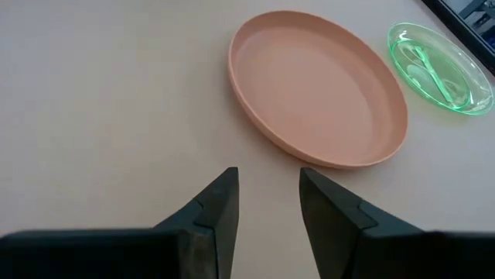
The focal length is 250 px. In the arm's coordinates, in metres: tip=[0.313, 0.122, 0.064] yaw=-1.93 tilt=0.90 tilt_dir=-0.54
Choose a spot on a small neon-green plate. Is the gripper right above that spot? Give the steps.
Small neon-green plate: at (439, 66)
Where the gripper would land: (239, 220)
Offset right in the picture ≈ 0.285 m
Offset up in the picture ≈ 0.226 m
Picture right, in the arm's axes = (cos(yaw), sin(yaw)) = (cos(-1.93), sin(-1.93)) = (-0.352, -0.936)
Picture up, in the arm's axes = (-sin(yaw), cos(yaw)) = (0.936, -0.352)
Move = offset right × picture right + offset up × picture up = 0.285 × (-0.352, -0.936) + 0.226 × (0.936, -0.352) = (0.111, -0.346) m
Goal = tip + move = (0.313, 0.122) + (0.111, -0.346) = (0.424, -0.224) m
Length of the move = √(0.111² + (-0.346)²) = 0.363 m
Lined up (within 0.02 m)? 0.363 ≥ 0.02, so no
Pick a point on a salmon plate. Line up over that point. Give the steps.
Salmon plate: at (317, 85)
Where the gripper would land: (239, 220)
Offset right in the picture ≈ 0.079 m
Offset up in the picture ≈ 0.139 m
Picture right, in the arm's axes = (cos(yaw), sin(yaw)) = (cos(-1.93), sin(-1.93)) = (-0.352, -0.936)
Picture up, in the arm's axes = (-sin(yaw), cos(yaw)) = (0.936, -0.352)
Move = offset right × picture right + offset up × picture up = 0.079 × (-0.352, -0.936) + 0.139 × (0.936, -0.352) = (0.102, -0.123) m
Goal = tip + move = (0.313, 0.122) + (0.102, -0.123) = (0.415, -0.001) m
Length of the move = √(0.102² + (-0.123)²) = 0.160 m
Already lined up (within 0.02 m)? 0.160 ≥ 0.02, so no
